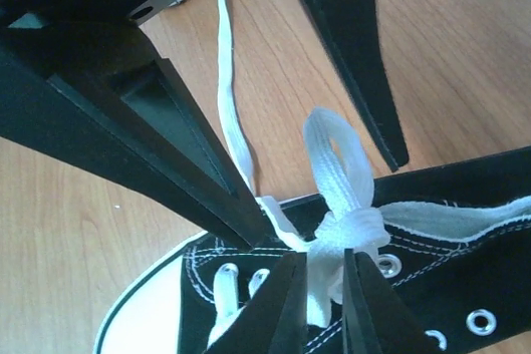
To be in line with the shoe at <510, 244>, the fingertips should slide 0.060 m right.
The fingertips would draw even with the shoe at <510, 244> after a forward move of 0.027 m.
